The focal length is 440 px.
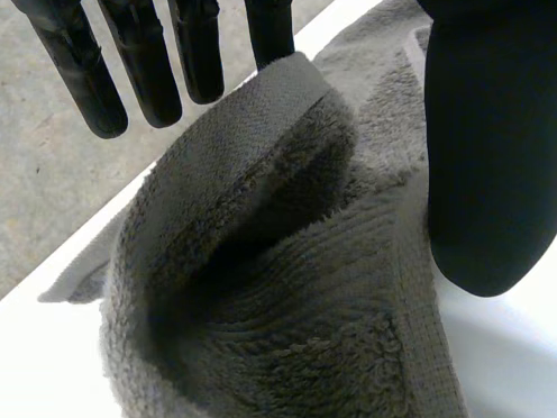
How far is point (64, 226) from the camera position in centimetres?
63.7

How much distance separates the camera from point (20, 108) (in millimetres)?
588

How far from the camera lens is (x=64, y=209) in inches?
24.98

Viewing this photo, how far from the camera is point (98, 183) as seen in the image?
652 millimetres

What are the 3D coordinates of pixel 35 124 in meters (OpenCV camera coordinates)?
(-0.337, -0.118, 0.600)

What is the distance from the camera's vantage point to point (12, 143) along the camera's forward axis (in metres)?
0.589

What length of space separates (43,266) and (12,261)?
0.140ft

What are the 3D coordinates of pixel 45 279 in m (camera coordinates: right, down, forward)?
(-0.306, 0.092, 0.571)

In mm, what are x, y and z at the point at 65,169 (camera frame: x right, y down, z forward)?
(-307, -58, 627)

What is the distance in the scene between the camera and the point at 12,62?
1.889ft

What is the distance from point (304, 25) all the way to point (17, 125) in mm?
499

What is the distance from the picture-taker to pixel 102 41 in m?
0.625

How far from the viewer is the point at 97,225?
0.619 meters

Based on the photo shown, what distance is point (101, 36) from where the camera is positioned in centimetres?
62.4
